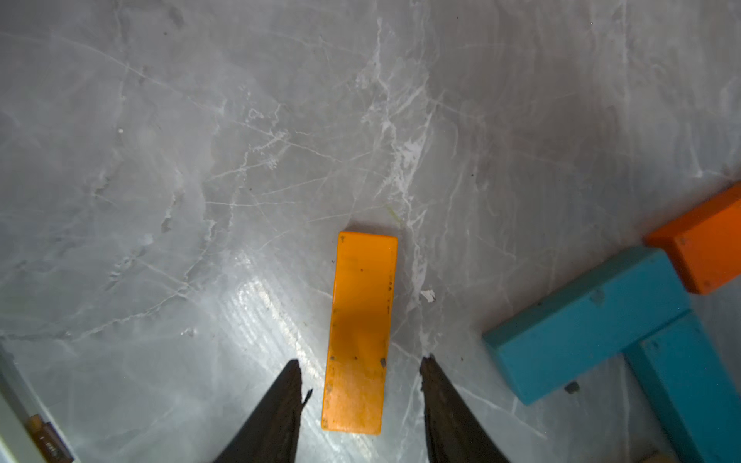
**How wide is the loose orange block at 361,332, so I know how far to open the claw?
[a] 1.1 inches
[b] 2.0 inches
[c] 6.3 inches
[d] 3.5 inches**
[a]

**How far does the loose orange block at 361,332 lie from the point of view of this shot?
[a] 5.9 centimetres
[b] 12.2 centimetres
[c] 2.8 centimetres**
[b]

